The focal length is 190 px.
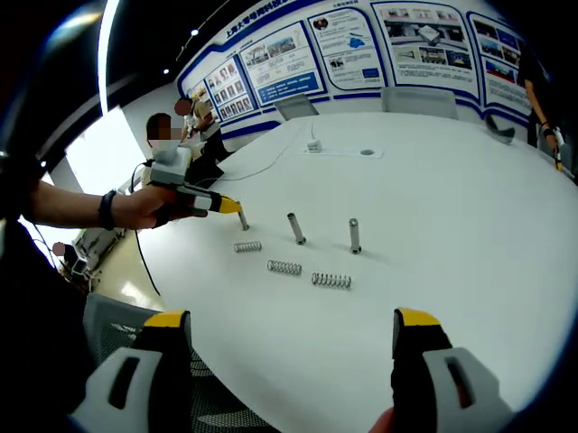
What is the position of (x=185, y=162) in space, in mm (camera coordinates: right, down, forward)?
(-176, -99, 265)

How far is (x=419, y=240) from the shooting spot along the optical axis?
0.24m

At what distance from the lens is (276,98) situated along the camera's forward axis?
2310 mm

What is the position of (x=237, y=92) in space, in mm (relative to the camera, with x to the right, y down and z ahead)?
(-908, -2170, 2514)

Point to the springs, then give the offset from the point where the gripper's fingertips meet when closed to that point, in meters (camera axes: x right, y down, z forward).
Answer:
(284, 265), offset (-0.016, 0.002, 0.157)

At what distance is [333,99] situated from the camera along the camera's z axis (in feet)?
6.31

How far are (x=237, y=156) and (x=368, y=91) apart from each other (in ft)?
5.79

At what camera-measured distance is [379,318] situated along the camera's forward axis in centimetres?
18.3

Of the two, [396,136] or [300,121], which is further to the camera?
[300,121]

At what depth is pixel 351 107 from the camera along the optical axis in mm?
1879

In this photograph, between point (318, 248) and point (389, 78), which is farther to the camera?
point (389, 78)

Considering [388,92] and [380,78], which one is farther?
[380,78]

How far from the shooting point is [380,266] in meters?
0.23

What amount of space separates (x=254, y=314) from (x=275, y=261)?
0.308 feet

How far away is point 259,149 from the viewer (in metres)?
0.80

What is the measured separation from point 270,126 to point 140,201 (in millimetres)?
2974

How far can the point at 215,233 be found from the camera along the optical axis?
1.351 feet

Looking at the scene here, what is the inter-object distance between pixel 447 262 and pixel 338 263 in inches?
6.41
